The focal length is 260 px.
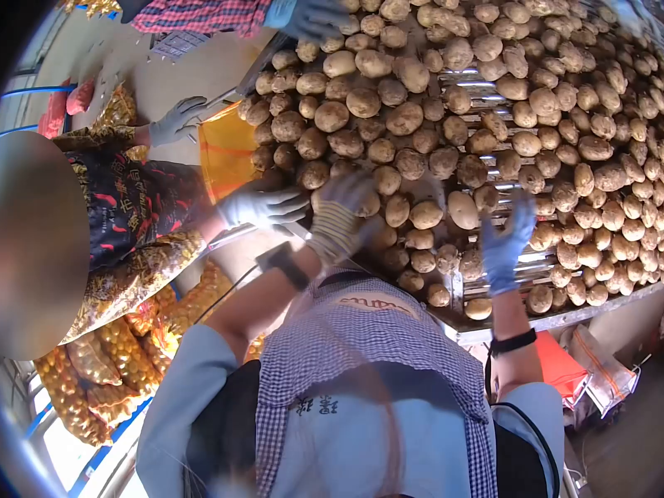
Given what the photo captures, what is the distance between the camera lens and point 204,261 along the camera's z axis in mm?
1539

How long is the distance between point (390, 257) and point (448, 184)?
0.185m

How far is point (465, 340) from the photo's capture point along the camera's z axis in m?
0.480

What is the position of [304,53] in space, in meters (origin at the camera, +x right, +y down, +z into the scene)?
(-0.069, -0.397, 0.410)

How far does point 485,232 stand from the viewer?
34.8 centimetres

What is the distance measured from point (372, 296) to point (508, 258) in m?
0.226

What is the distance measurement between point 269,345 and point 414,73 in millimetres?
465

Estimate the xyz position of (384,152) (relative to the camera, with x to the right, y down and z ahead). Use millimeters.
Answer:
(91, -174, 433)

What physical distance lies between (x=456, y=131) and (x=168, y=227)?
0.711 metres

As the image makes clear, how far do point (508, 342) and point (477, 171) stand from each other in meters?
0.300

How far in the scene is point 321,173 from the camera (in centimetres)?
47.1

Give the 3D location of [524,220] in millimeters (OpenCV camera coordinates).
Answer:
(300, -45, 317)

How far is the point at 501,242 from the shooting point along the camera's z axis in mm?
328

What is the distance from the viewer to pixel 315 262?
1.298 feet

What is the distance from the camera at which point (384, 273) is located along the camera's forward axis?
50.8 centimetres

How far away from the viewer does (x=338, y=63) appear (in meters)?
0.400

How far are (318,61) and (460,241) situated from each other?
1.686 ft

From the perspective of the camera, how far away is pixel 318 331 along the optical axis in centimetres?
22.2
